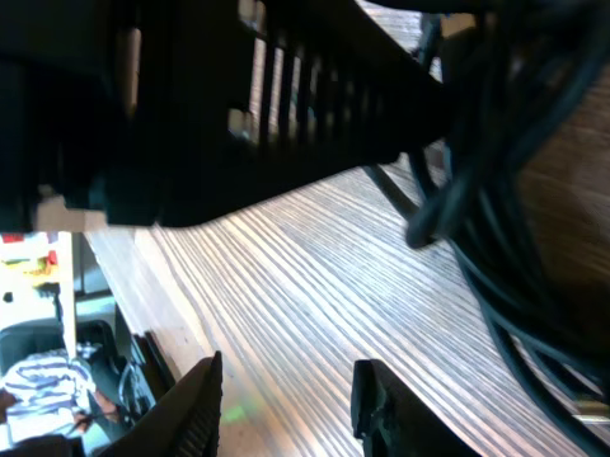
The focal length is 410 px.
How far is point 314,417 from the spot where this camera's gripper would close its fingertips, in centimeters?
14.9

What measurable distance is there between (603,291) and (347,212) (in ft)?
0.333

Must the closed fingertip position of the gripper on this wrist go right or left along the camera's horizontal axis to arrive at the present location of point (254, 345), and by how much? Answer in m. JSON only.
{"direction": "left", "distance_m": 0.031}

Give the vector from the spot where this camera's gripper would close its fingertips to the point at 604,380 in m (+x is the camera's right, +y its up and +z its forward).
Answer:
(0.077, -0.003, 0.009)

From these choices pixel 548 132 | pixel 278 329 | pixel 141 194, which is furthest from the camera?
pixel 278 329

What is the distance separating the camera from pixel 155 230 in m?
0.420

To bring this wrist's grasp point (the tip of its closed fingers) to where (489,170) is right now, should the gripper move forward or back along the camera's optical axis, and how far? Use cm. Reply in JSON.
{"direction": "forward", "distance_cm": 2.0}

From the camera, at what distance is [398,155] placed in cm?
11.5

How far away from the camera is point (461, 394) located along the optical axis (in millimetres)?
152

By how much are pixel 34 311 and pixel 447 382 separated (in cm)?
231.2

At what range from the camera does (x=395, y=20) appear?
15.8 cm

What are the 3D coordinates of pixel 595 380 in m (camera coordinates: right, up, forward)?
(0.075, -0.039, 0.107)

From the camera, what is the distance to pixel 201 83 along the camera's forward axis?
2.92 inches

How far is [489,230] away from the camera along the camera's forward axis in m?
0.124

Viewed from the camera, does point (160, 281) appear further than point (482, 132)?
Yes

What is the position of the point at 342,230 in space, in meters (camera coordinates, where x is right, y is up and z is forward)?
(0.017, -0.001, 0.194)

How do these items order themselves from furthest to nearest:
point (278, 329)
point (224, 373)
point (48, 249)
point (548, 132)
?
point (48, 249) → point (224, 373) → point (278, 329) → point (548, 132)

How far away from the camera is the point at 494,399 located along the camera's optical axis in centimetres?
14.2

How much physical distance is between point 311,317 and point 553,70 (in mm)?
156

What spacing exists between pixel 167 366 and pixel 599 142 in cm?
42.7

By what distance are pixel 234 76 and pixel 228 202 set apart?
24 mm

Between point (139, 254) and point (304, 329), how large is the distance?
1.047 feet

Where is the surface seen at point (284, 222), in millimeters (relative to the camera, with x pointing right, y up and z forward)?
(-12, 3, 232)

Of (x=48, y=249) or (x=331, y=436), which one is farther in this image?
(x=48, y=249)

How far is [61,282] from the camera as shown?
1979 mm

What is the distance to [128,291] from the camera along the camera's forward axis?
53.4cm
